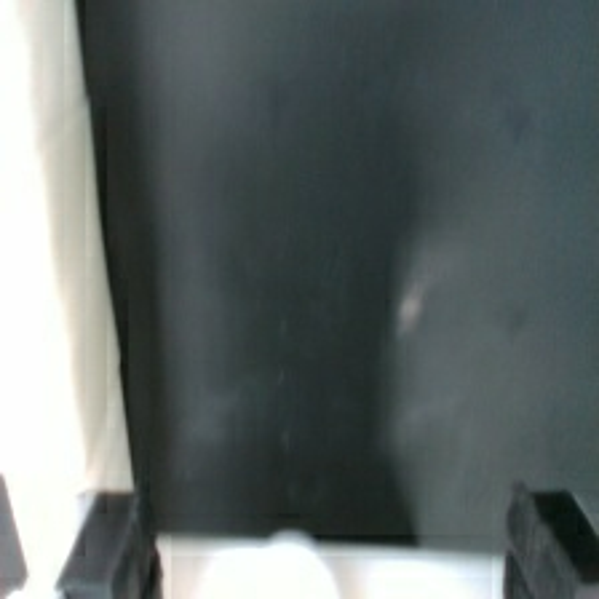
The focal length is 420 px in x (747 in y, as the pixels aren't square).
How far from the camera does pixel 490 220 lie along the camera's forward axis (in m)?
0.13

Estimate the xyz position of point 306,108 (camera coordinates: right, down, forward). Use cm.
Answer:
(0.1, -2.9, 11.7)

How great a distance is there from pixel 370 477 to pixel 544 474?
65 millimetres

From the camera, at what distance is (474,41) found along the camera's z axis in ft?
0.37

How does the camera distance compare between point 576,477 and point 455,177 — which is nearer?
point 455,177

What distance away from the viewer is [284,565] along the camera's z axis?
0.568 ft

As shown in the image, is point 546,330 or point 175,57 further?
point 546,330

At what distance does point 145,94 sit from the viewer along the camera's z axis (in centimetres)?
11.6

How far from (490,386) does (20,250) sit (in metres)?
0.14

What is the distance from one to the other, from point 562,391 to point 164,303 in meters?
0.14

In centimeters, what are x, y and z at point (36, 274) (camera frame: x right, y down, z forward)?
(-6.4, -0.3, 10.2)

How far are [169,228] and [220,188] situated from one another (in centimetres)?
1.8

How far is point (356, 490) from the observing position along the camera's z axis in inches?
6.35

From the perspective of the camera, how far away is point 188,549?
0.557 ft

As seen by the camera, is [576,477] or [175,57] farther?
[576,477]

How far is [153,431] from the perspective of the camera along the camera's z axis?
0.498ft

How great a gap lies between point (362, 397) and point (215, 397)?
5.1cm

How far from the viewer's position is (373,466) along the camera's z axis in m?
0.16

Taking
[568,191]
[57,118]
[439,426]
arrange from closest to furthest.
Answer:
[57,118] → [568,191] → [439,426]

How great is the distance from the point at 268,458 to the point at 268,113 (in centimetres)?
7.4

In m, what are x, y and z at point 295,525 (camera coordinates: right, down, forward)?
(-0.003, 0.051, 0.167)

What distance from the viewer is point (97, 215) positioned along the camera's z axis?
126 mm

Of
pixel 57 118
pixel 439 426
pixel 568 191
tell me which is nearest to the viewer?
pixel 57 118
